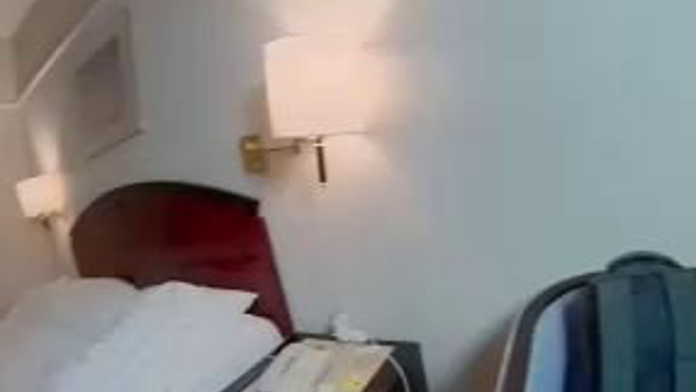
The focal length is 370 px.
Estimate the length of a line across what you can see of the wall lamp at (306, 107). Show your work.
Actual size ≈ 24.0 cm
Edge pixels: (268, 101), (361, 116)
Size in the image = √((361 - 268)² + (116 - 101)²) = 94 px
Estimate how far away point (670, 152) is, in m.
0.737
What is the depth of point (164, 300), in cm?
116.3
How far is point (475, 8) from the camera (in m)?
0.831
